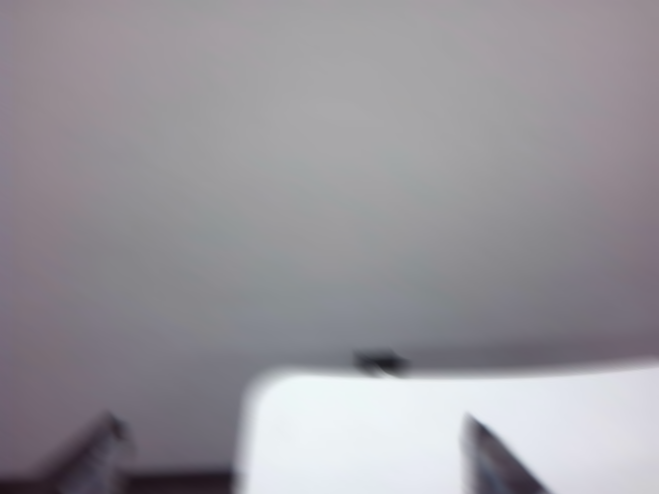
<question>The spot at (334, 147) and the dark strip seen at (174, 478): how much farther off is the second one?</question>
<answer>Close to 38.8cm.</answer>
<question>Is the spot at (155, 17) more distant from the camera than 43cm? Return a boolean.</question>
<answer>true</answer>
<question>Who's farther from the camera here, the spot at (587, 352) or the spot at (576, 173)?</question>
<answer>The spot at (587, 352) lies farther out.</answer>
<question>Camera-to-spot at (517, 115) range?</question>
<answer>71.5cm from the camera.</answer>
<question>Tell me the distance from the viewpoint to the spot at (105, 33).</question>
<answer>I'd say 61.8cm.</answer>
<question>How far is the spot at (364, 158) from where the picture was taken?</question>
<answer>It's 73.0cm away.</answer>
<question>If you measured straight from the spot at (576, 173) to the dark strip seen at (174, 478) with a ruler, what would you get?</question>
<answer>Somewhere around 107.6cm.</answer>
